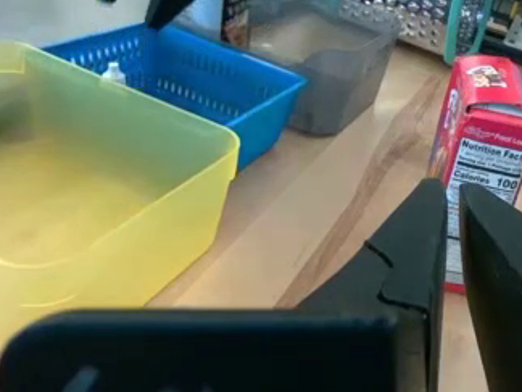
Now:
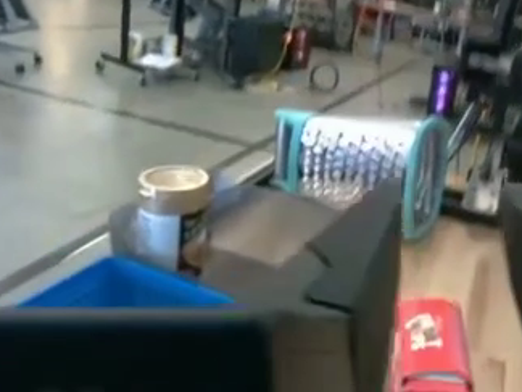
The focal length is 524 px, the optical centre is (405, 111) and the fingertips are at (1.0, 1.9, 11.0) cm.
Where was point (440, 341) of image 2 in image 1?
[504, 83]
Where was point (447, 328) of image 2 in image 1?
[510, 76]
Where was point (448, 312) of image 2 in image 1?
[511, 67]
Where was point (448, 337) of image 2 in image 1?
[512, 82]
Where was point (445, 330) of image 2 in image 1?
[509, 78]
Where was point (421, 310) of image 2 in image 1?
[482, 63]
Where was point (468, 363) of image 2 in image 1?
out of view
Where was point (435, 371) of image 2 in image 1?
[499, 103]
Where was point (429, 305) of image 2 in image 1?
[491, 60]
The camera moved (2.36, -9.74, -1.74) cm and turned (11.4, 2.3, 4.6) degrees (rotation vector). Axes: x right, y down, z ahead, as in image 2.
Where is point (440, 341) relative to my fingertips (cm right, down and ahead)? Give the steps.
Same point in image 1: (504, 83)
Lens distortion: small
With the camera's turn undone = (504, 83) rotated by (-11.4, -2.3, -4.6) degrees = (485, 180)
Shift in y = 180 - 341 = -161 px
Pixels from centre = 180 - 111 = 69 px
Depth = (focal length * move down - pixels from centre * move ahead) / shift = (524 * (-9.74) - 69 * (-1.74)) / (-161) = (-5103.76 - (-120.06)) / (-161) = -4983.7 / (-161) = 31.0 cm
Right of the camera = (x - centre x) * depth / focal length = (440 - 405) * 31.0 / 524 = 2.1 cm
Down from the camera = (y - centre y) * depth / focal length = (341 - 111) * 31.0 / 524 = 13.6 cm
Offset = (right, down, depth) - fingertips = (2.1, 13.6, 31.0) - (1.0, 1.9, 11.0) = (1.1, 11.7, 20.0) cm
Would the fingertips close on that exact spot? no
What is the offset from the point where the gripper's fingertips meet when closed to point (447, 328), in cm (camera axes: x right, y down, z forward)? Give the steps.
Same point in image 1: (510, 76)
Lens distortion: small
With the camera's turn undone = (510, 76) rotated by (-11.4, -2.3, -4.6) degrees = (490, 173)
Shift in y = 173 - 328 = -155 px
Pixels from centre = 173 - 111 = 62 px
Depth = (focal length * move down - pixels from centre * move ahead) / shift = (524 * (-9.74) - 62 * (-1.74)) / (-155) = (-5103.76 - (-107.88)) / (-155) = -4995.88 / (-155) = 32.2 cm
Right of the camera = (x - centre x) * depth / focal length = (447 - 405) * 32.2 / 524 = 2.6 cm
Down from the camera = (y - centre y) * depth / focal length = (328 - 111) * 32.2 / 524 = 13.3 cm
Offset = (right, down, depth) - fingertips = (2.6, 13.3, 32.2) - (1.0, 1.9, 11.0) = (1.6, 11.4, 21.2) cm
Would the fingertips close on that exact spot? no
